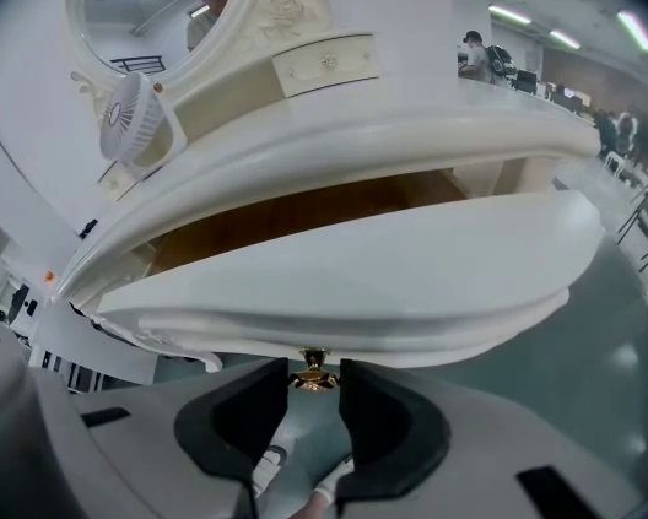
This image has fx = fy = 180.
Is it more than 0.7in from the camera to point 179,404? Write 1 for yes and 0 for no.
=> 1
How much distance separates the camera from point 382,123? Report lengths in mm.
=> 77mm
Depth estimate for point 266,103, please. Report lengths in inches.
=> 11.4in
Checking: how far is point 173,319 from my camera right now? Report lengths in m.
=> 0.094m
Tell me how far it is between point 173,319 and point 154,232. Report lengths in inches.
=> 3.0in
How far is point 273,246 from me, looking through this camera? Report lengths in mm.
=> 93mm
